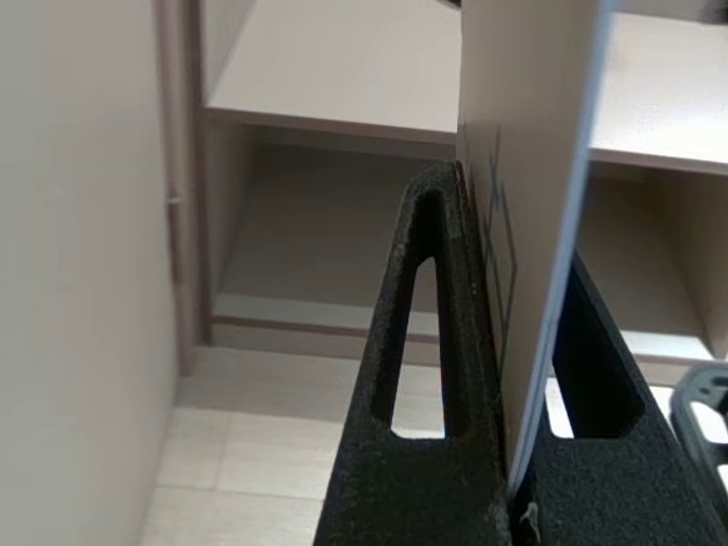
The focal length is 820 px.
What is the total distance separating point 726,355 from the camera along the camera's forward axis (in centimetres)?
122.7

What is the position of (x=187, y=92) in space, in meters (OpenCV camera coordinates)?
(-0.200, -0.206, 0.921)

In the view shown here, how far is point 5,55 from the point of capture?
1.644 ft

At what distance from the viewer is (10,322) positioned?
543mm

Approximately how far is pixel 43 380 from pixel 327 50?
26.46 inches

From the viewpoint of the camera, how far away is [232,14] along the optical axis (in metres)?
1.065

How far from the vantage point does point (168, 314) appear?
3.340ft

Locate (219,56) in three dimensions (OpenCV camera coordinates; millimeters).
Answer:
(-180, -271, 1014)

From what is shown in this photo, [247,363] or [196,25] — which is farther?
[247,363]

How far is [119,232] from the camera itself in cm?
77.7

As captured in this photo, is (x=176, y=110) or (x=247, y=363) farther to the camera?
(x=247, y=363)

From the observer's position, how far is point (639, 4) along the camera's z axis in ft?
4.274

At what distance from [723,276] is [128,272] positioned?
0.880m

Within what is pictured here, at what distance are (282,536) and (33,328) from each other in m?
0.503

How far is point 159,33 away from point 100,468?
43.7cm

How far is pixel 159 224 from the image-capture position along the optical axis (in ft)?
3.068

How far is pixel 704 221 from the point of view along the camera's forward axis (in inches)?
50.45

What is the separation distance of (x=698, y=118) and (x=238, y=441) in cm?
75.1

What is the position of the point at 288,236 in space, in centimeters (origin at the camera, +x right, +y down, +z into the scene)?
(-11.9, -6.1, 130.8)

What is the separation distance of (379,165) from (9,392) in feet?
3.279
